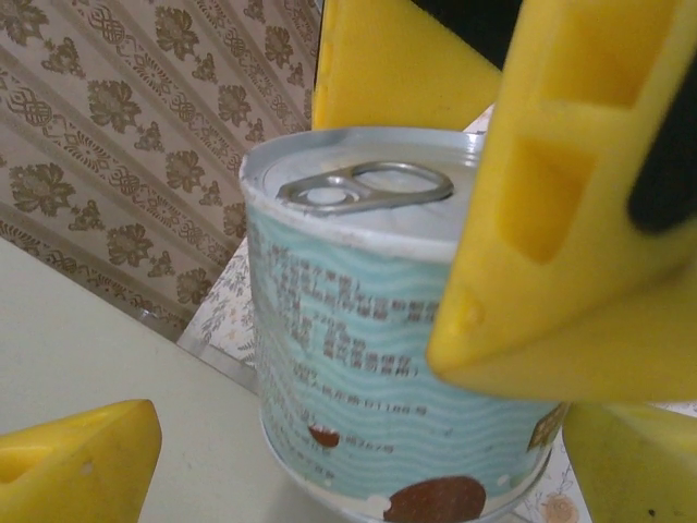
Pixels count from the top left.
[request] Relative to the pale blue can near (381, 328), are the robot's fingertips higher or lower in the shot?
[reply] lower
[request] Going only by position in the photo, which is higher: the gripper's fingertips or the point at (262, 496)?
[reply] the gripper's fingertips
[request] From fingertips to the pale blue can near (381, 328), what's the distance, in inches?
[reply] 1.6
